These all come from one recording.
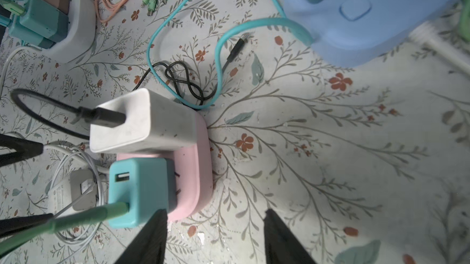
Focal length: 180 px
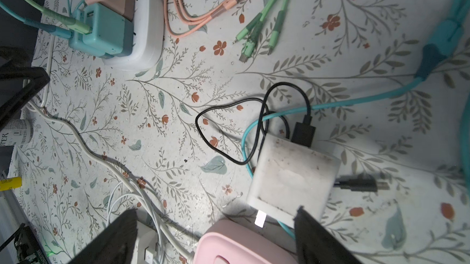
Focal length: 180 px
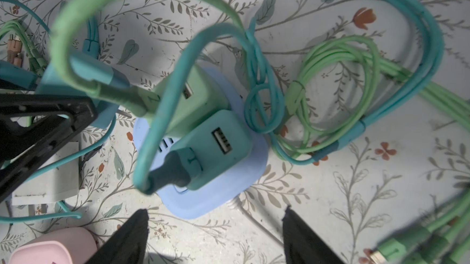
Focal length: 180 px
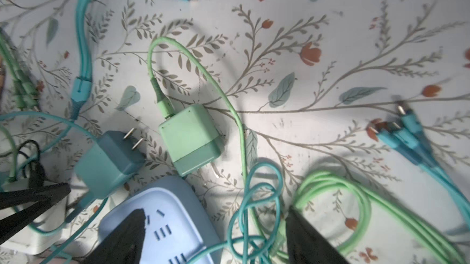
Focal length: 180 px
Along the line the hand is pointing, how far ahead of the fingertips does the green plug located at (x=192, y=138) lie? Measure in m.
0.060 m
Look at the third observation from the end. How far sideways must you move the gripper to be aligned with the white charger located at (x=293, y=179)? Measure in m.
0.059 m right
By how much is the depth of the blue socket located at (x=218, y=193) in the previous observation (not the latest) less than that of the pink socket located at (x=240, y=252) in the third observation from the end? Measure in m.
0.024 m
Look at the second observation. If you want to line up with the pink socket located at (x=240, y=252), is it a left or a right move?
right
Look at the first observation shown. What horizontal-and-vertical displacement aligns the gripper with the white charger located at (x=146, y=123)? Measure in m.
0.040 m left and 0.036 m up
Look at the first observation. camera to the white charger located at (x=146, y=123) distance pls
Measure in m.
0.107 m
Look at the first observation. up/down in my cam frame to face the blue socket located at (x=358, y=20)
up
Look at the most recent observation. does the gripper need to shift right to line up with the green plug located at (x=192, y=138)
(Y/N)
N
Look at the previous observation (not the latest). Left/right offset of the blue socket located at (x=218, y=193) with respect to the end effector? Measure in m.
0.003 m right
